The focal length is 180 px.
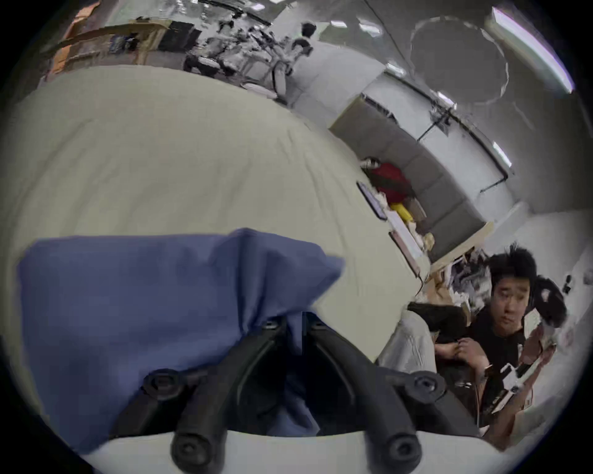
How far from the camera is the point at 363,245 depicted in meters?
0.337

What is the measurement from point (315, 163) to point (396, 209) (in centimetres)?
46.7

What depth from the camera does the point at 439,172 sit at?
2.103 feet

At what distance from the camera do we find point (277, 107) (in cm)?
73.8

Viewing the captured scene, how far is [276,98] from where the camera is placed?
186.2 cm

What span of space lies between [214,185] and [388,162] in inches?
34.96

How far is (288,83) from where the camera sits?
263.8cm

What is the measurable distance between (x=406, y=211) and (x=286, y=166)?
2.064ft

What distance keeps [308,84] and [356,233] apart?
135.00 inches

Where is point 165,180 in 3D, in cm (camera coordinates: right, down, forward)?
(-14.4, -6.3, 15.2)

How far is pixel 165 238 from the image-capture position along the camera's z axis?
118mm

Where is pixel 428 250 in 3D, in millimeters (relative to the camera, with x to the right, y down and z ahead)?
(611, 58, 667)

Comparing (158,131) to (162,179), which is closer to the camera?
(162,179)

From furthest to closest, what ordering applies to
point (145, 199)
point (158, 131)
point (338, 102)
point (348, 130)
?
1. point (338, 102)
2. point (348, 130)
3. point (158, 131)
4. point (145, 199)

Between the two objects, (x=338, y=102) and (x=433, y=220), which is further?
(x=338, y=102)

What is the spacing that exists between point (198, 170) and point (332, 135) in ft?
3.740

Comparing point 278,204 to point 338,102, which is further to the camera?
point 338,102

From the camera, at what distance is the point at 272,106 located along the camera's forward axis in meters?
0.704

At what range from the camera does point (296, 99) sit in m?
2.634

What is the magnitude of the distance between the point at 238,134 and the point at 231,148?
0.081m

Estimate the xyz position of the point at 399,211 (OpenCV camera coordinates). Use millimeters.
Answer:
(456, -118, 692)

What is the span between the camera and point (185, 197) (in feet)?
0.515

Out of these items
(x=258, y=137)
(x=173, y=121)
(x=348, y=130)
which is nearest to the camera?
(x=173, y=121)
